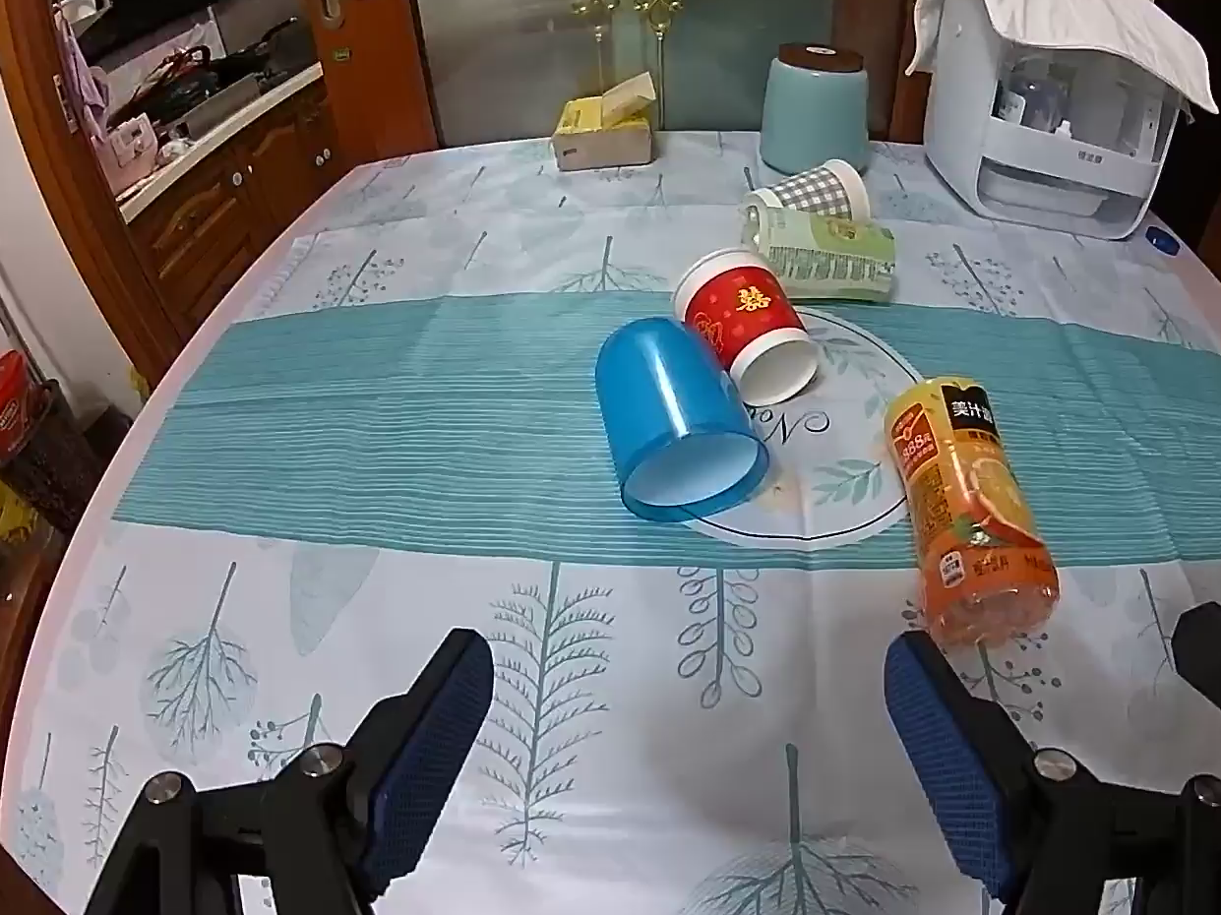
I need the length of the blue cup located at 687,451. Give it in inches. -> 4.3 inches
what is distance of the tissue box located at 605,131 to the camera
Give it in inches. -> 21.5 inches
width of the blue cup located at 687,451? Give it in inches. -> 2.6 inches
